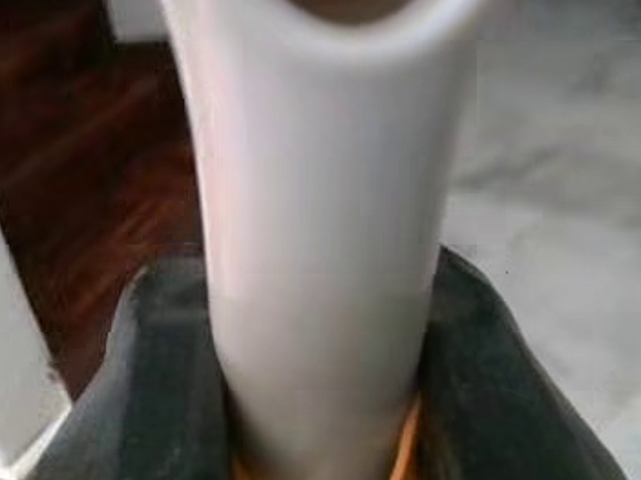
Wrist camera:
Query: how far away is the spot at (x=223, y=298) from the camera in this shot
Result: The spot at (x=223, y=298) lies at roughly 2.6 in from the camera.
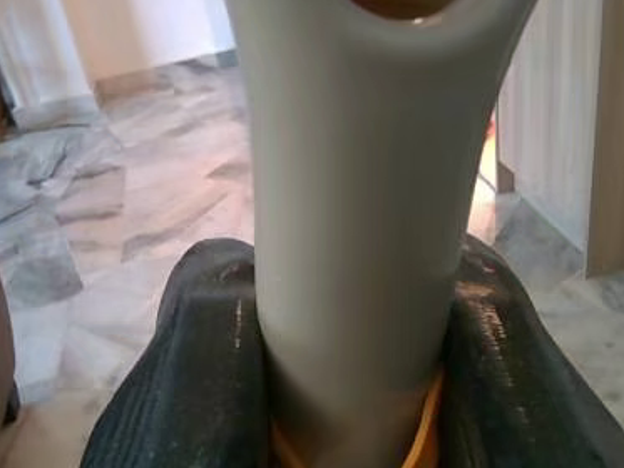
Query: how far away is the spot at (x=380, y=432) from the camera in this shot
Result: The spot at (x=380, y=432) lies at roughly 2.8 in from the camera.
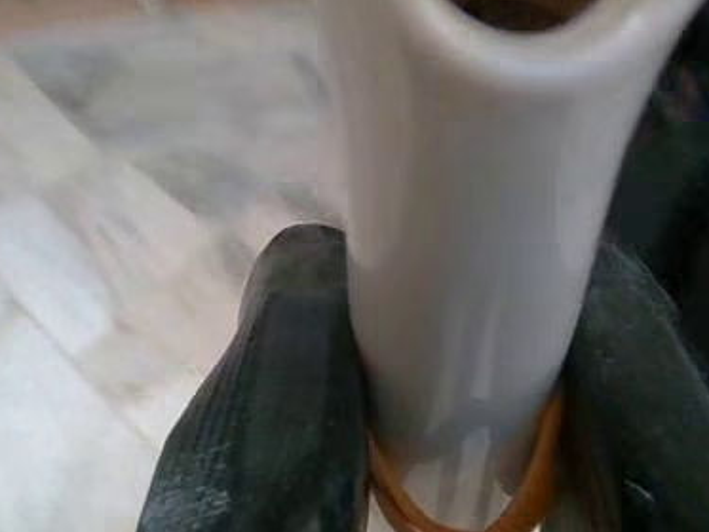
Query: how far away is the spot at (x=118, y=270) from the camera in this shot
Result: The spot at (x=118, y=270) lies at roughly 45.8 in from the camera.
